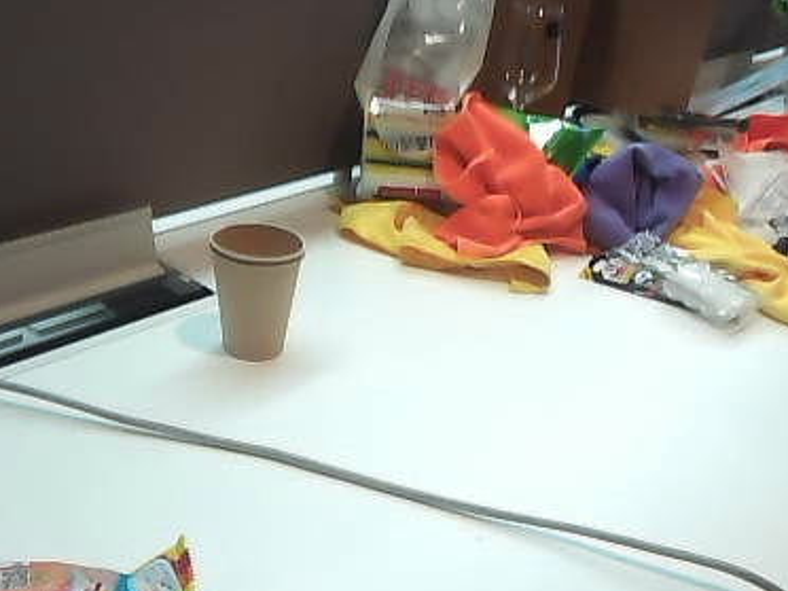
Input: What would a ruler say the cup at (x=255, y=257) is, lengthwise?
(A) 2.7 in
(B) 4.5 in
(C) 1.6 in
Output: B
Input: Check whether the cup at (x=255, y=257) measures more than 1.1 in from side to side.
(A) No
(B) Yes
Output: B
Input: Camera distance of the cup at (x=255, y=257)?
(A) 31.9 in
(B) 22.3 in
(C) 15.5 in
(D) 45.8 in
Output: A
